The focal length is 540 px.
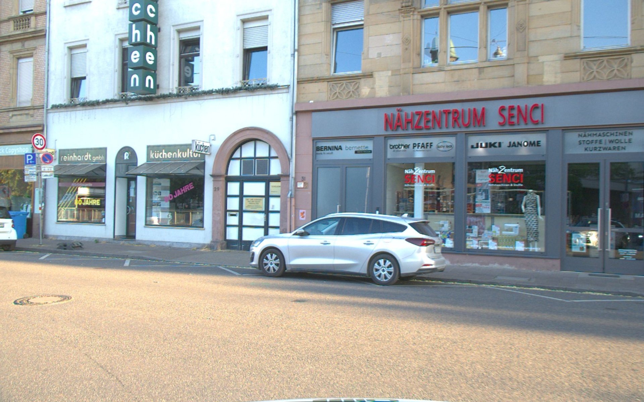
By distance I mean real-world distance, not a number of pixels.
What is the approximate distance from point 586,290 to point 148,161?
1517 cm

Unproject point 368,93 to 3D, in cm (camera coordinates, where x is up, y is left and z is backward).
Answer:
(301, -126, -1642)

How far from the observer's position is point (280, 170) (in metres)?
18.0

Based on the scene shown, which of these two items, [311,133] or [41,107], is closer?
[311,133]

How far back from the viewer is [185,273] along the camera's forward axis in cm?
1294

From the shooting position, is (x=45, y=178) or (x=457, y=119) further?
(x=45, y=178)

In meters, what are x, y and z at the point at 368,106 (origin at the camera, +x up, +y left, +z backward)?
(2.62, -1.24, -16.28)

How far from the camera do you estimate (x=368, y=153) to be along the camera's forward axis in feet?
54.2

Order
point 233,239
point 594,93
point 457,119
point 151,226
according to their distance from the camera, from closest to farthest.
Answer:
point 594,93 < point 457,119 < point 233,239 < point 151,226

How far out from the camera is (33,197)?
1008 inches

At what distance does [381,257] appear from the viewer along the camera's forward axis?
37.4ft

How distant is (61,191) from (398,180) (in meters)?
13.9

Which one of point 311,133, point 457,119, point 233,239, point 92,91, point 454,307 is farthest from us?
point 92,91

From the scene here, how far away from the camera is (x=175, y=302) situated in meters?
8.59

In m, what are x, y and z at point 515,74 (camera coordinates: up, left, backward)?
(3.17, -5.06, -14.58)

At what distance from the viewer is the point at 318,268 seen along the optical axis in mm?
12050

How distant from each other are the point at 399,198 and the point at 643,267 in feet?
24.5

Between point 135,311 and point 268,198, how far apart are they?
10.6 metres

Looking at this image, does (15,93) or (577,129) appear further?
(15,93)

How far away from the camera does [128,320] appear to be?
7.13 meters

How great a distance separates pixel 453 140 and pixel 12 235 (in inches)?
594

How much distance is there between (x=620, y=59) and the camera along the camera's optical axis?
44.6ft

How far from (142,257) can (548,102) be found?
1250 cm
